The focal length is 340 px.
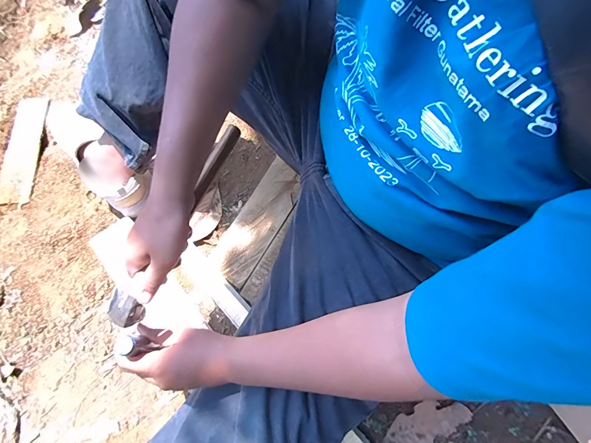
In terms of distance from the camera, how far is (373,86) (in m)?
0.263

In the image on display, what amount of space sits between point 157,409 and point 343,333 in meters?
0.443

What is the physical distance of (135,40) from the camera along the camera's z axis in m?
0.437

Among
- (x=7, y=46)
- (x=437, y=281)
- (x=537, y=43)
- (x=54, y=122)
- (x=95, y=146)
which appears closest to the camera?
(x=537, y=43)

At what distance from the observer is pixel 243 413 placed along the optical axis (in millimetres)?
409

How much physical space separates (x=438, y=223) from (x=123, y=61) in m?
0.456

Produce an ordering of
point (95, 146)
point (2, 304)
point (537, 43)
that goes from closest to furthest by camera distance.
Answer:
point (537, 43)
point (95, 146)
point (2, 304)

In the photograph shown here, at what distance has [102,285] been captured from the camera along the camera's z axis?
0.623 m

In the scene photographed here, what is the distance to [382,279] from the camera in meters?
0.394

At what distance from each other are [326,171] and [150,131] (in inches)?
11.67

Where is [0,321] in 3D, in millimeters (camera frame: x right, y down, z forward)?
(-609, 206, 646)

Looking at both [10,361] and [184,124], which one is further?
[10,361]

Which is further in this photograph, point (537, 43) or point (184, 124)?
point (184, 124)

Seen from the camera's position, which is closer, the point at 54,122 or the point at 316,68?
the point at 316,68

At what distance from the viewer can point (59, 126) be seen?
29.38 inches

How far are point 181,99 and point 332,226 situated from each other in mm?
223

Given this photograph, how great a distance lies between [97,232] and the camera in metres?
0.665

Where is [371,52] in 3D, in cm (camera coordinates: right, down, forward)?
(5.4, -12.2, 25.0)

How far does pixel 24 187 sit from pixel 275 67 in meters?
0.668

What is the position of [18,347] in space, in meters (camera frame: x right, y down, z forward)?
(-0.554, 0.252, 0.628)

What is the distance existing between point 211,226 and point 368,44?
48.8 cm

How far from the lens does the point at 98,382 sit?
0.587m

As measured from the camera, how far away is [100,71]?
1.529 feet
